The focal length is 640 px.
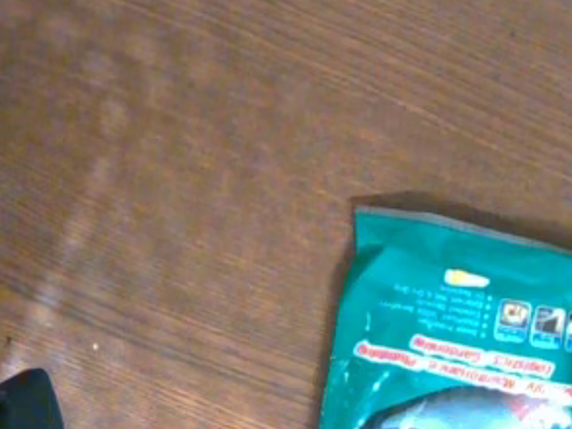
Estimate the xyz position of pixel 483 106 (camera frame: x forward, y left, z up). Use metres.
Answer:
(0.331, -0.107, 0.059)

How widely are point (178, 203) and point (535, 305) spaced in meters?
0.190

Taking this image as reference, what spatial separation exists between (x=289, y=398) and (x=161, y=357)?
0.070 m

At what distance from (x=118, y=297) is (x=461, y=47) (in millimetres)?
225

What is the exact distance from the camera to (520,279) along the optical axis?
0.303 m

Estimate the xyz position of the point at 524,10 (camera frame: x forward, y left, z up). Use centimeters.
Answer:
(33.0, -13.1, 11.3)

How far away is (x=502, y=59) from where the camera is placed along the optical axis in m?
0.331

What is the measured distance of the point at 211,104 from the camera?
0.345m

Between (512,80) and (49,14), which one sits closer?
(512,80)

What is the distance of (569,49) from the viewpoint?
32.7 cm

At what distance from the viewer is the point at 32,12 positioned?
1.167ft

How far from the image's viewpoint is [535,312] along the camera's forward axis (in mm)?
299

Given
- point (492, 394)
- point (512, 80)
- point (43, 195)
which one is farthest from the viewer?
point (43, 195)

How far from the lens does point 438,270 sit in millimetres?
309

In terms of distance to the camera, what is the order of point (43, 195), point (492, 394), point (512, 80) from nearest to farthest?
point (492, 394), point (512, 80), point (43, 195)

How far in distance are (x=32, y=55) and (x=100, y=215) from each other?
9.4 centimetres

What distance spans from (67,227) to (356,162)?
0.507ft

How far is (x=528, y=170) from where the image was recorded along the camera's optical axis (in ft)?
1.074

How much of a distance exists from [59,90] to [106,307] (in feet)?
0.385

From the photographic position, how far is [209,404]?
340mm

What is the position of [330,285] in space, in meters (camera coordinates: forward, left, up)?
(0.336, -0.025, -0.037)

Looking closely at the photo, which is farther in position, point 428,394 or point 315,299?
point 315,299

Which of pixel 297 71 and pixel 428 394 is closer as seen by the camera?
pixel 428 394
